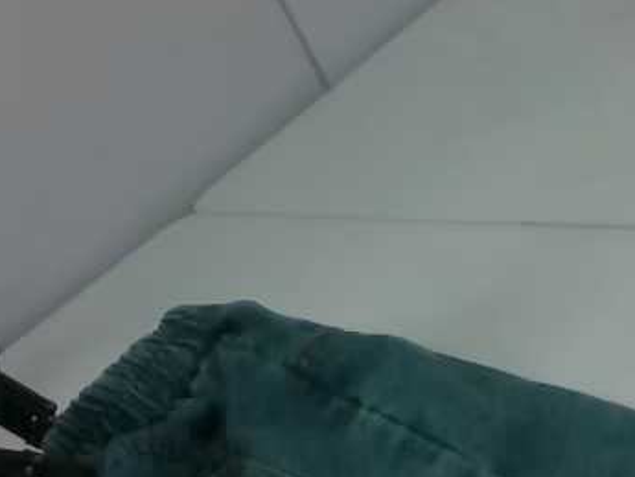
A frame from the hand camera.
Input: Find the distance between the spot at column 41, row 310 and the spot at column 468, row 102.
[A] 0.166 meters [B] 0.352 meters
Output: B
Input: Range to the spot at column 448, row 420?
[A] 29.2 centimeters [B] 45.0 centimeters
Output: B
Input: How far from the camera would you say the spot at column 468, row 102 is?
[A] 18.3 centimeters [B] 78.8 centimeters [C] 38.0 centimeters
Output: B
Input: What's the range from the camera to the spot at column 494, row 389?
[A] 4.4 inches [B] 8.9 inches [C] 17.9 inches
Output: C
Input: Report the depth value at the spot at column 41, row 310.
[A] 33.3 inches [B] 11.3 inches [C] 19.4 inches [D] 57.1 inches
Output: A
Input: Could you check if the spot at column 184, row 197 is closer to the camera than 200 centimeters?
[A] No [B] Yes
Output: B
